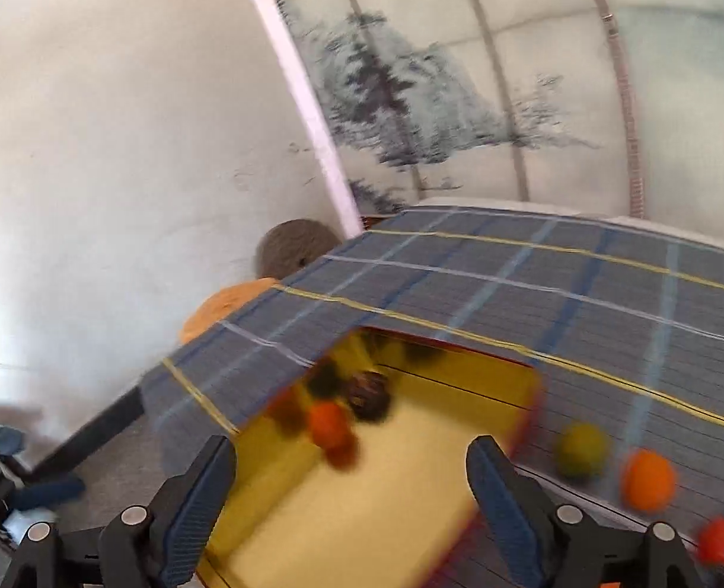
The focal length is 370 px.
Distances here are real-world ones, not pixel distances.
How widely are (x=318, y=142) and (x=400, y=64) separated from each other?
2.315ft

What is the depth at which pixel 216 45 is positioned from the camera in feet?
4.360

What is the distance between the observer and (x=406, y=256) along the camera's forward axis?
0.548 meters

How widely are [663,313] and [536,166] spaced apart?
0.887m

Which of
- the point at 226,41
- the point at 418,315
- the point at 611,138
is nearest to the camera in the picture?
the point at 418,315

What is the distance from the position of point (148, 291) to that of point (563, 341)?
160.4cm

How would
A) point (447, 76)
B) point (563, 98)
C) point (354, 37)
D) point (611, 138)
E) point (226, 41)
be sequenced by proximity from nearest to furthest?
point (611, 138) < point (563, 98) < point (447, 76) < point (354, 37) < point (226, 41)

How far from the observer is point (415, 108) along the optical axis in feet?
4.193

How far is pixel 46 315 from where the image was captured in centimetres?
112.7

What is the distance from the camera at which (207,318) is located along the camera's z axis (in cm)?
99.9

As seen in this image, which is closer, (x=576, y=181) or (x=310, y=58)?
(x=576, y=181)

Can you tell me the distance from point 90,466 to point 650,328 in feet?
6.511

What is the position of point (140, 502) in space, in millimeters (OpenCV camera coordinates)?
(-824, 742, 996)

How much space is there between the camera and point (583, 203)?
88.4cm

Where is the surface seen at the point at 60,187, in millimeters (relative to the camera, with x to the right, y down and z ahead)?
(-1221, -497, 1075)

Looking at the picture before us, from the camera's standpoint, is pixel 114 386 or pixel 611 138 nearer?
pixel 611 138

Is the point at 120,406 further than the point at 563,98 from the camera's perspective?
Yes

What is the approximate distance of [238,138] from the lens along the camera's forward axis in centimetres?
154.6

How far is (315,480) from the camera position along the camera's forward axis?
248 millimetres

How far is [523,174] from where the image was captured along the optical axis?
43.54 inches

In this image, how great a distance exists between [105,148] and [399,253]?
1.393 metres

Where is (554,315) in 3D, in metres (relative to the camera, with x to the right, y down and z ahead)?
(0.194, 0.017, 0.330)

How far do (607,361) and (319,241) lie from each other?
164.7cm
